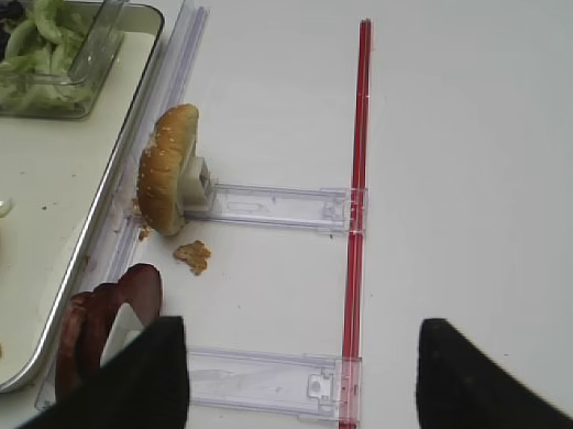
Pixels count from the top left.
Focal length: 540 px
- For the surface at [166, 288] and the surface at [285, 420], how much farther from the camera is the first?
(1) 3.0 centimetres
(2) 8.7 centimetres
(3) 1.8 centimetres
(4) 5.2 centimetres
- 4
